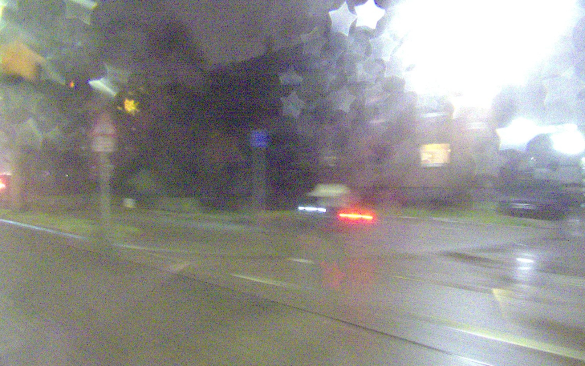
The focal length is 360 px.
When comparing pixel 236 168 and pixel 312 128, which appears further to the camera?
pixel 312 128

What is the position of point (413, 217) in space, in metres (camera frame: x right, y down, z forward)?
(4.58, 1.26, 14.17)

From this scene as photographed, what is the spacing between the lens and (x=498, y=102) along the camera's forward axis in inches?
792

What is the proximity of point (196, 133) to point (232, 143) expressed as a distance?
2.11 metres

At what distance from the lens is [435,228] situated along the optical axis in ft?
38.3

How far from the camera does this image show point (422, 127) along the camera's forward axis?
2128cm

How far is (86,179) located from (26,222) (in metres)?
32.5

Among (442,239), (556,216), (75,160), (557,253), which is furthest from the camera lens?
(75,160)

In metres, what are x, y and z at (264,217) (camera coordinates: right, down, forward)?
(-0.94, 1.11, 11.93)

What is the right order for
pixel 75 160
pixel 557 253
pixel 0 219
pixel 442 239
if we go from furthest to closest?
pixel 75 160
pixel 0 219
pixel 442 239
pixel 557 253

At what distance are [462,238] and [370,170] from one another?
948 cm

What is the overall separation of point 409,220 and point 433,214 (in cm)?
128

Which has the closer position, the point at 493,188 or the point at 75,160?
the point at 493,188

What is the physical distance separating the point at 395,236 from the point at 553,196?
8219mm

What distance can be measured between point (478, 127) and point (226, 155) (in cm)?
1334

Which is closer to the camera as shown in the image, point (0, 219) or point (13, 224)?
point (13, 224)

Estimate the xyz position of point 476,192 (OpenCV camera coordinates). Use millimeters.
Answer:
(7890, 370, 16273)

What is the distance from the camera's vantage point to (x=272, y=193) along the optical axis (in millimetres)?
15337

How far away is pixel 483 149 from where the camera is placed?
18137 millimetres

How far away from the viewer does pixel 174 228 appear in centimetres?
1154

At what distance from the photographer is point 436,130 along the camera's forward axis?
2084 centimetres

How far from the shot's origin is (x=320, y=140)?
16.3 m

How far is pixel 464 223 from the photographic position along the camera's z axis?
1295cm
